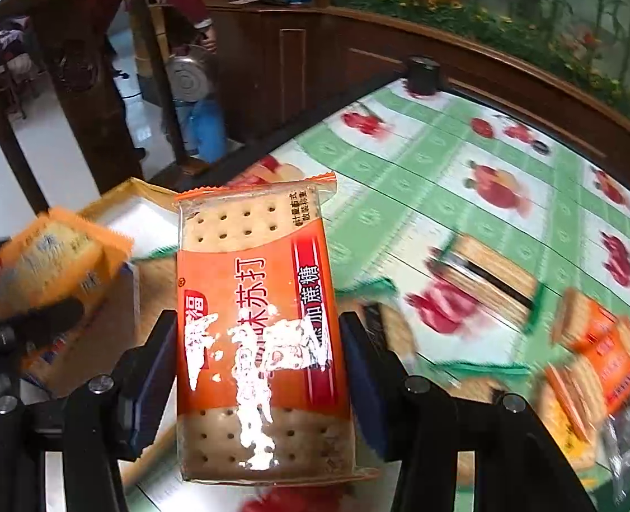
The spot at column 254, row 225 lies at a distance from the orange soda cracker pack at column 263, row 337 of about 4 cm.
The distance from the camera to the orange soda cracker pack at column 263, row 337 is 10 cm.
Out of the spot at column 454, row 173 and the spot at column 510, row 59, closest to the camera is the spot at column 454, row 173.
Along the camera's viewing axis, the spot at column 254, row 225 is 12 cm out.
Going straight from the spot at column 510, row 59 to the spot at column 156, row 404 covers 127 cm.
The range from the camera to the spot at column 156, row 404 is 8 cm.
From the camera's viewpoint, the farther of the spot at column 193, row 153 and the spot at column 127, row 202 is the spot at column 193, row 153.
